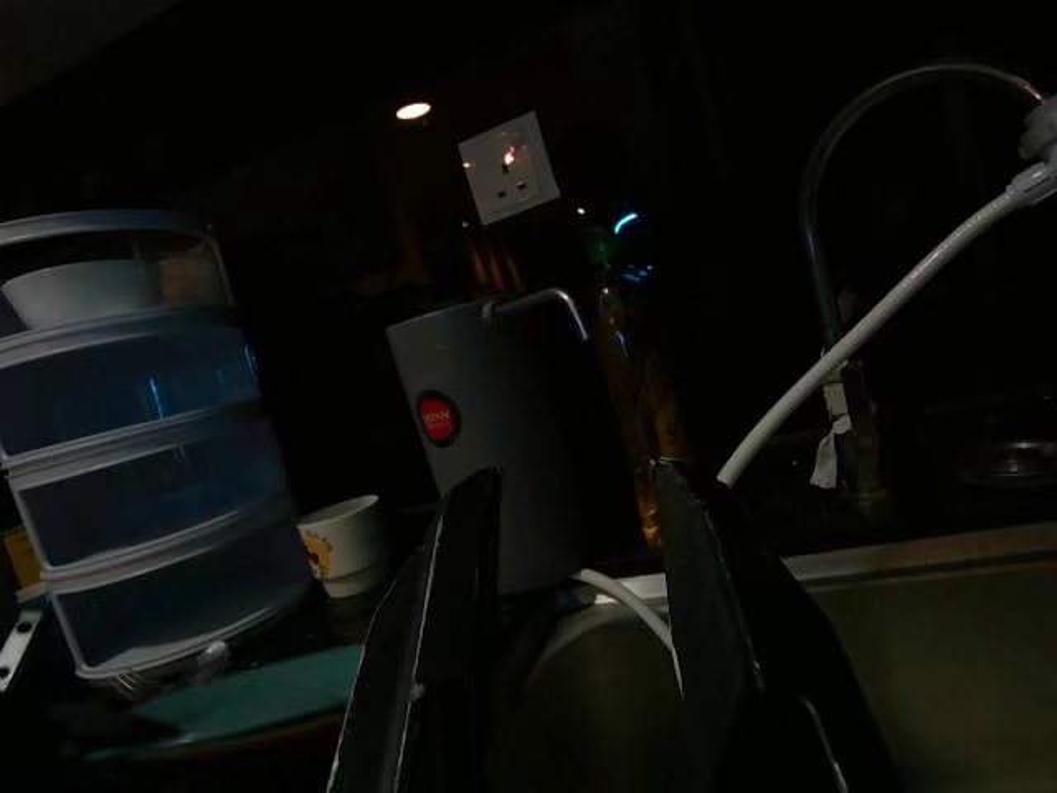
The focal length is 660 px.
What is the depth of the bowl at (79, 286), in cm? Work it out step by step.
Actual size ≈ 5.3 cm
Edges: (75, 262), (86, 319)
Size in pixels = √((86 − 75)² + (319 − 262)²) = 58 px
Depth = focal length × actual size ÷ size in pixels = 660 × 5.3 ÷ 58 = 60.3 cm
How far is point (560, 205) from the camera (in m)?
0.632
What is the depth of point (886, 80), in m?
0.436
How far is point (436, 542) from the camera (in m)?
0.083
